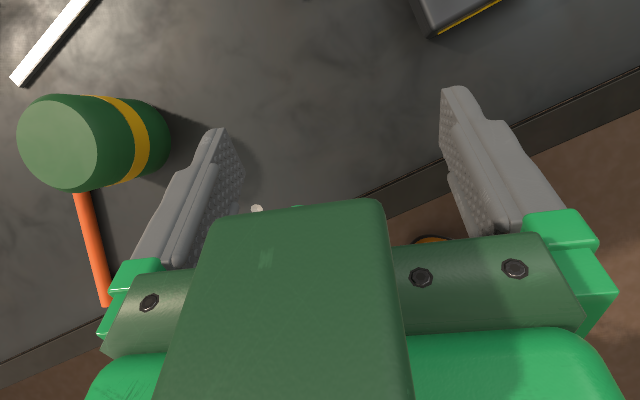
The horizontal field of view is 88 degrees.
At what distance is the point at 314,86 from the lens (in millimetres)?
402

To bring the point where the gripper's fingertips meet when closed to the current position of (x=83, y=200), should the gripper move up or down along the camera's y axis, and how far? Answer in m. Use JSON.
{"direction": "down", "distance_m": 0.031}

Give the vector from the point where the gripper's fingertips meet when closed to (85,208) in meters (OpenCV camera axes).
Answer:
(-0.328, 0.042, 0.304)

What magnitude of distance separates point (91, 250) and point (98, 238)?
0.018 meters

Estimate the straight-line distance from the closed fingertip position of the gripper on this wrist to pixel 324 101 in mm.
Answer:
265

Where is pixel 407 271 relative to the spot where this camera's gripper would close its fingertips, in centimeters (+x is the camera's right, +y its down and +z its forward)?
(1.2, 4.5, -8.6)

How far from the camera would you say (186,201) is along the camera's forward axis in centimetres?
11.9

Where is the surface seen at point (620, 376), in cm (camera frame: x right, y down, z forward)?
(117.5, 69.0, 130.8)

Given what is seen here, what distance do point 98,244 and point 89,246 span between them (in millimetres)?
11

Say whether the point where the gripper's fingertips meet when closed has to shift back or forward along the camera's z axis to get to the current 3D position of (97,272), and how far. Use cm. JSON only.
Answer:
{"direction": "forward", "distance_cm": 32.4}

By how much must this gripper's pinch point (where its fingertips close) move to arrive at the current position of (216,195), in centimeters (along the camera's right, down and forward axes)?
(-4.8, 2.8, -2.0)

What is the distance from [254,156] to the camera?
43.2cm

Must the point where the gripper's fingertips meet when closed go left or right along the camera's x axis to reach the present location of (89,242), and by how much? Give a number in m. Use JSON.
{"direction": "left", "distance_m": 0.329}

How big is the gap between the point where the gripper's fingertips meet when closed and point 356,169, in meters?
0.268

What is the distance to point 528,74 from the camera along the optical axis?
14.68 inches

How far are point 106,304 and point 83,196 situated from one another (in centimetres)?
16.3

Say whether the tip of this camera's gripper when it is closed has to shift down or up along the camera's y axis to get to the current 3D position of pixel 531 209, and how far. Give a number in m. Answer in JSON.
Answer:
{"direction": "down", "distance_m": 0.033}

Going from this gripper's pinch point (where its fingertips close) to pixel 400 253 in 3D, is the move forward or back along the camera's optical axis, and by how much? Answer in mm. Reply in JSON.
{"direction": "back", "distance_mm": 83}

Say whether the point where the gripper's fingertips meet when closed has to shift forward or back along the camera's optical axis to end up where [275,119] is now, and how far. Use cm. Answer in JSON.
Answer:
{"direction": "forward", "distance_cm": 26.2}

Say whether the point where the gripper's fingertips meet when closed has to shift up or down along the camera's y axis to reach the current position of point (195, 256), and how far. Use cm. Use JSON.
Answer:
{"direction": "down", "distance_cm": 4.9}
